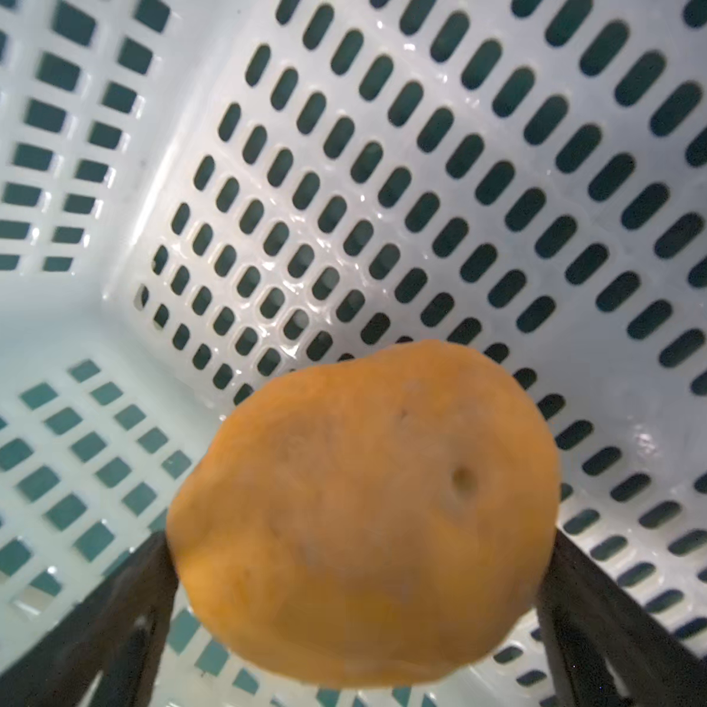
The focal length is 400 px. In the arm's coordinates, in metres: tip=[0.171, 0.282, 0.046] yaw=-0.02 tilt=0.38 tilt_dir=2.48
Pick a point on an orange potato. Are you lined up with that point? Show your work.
Orange potato: pixel (361, 514)
Spot straight below the gripper: (346, 562)
Offset right in the picture ≈ 0.008 m
Offset up in the picture ≈ 0.024 m
Picture right, in the arm's axes = (cos(yaw), sin(yaw)) = (cos(-0.02), sin(-0.02)) = (1.000, -0.020)
Picture up, in the arm's axes = (-sin(yaw), cos(yaw)) = (0.020, 1.000)
Move = offset right × picture right + offset up × picture up = 0.008 × (1.000, -0.020) + 0.024 × (0.020, 1.000) = (0.008, 0.024) m
Target = tip + move = (0.171, 0.282) + (0.008, 0.024) = (0.179, 0.306) m
Distance to move = √(0.008² + 0.024²) = 0.025 m
Lined up (within 0.02 m)? 0.025 ≥ 0.02, so no
